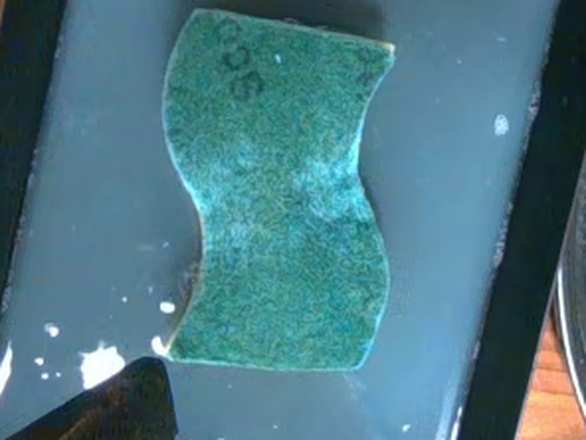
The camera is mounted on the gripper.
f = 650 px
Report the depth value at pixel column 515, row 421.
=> About 245 mm from the camera.
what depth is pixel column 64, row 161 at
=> About 234 mm from the camera.
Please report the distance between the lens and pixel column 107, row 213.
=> Pixel column 107, row 213 sits about 239 mm away.
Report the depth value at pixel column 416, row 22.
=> The depth is 235 mm.
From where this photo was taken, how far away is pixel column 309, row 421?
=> The depth is 262 mm.
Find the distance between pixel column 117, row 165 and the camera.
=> About 236 mm.
